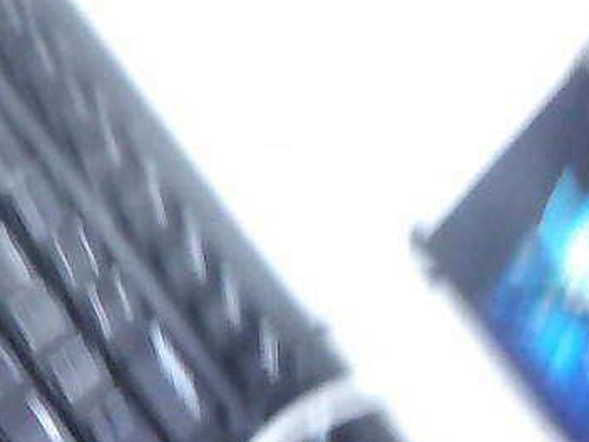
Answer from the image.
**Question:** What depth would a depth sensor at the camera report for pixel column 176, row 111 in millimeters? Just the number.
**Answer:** 255

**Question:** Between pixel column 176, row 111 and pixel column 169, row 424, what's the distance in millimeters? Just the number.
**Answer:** 102

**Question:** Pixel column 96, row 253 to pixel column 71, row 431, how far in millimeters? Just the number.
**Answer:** 53

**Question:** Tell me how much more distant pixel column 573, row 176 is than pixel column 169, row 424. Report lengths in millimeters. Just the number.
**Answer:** 48

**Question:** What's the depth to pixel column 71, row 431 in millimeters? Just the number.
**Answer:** 225

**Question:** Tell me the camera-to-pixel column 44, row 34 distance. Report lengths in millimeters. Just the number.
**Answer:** 242

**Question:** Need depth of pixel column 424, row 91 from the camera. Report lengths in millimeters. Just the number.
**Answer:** 286

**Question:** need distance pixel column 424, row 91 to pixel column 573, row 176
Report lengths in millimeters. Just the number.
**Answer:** 60

